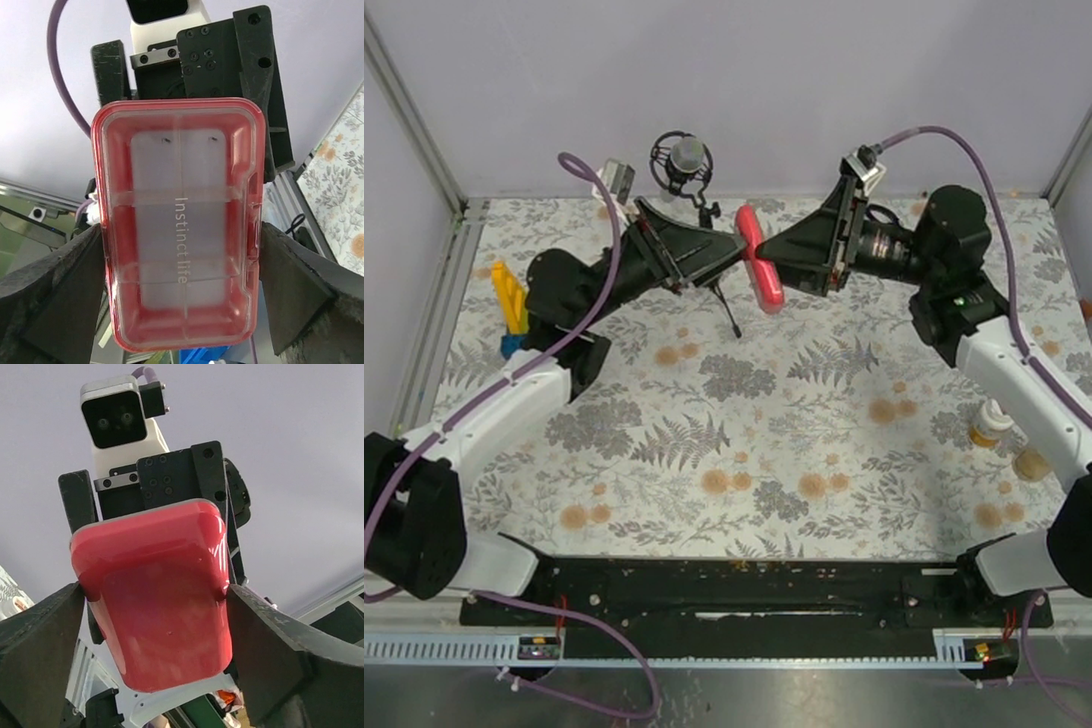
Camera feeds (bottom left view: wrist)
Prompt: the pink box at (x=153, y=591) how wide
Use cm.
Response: 6.4 cm

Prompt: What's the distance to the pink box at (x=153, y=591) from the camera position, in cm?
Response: 14.5 cm

